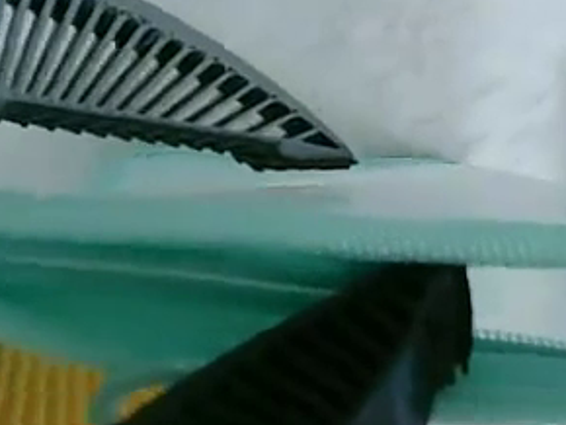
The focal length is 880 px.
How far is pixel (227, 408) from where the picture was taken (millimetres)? 100 millimetres
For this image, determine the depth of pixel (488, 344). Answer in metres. 0.126 metres
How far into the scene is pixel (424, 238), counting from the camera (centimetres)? 12.2 centimetres
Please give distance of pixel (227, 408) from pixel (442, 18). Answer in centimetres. 20.3 centimetres
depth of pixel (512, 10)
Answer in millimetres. 276 millimetres
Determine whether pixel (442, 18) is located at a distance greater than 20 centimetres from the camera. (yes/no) yes
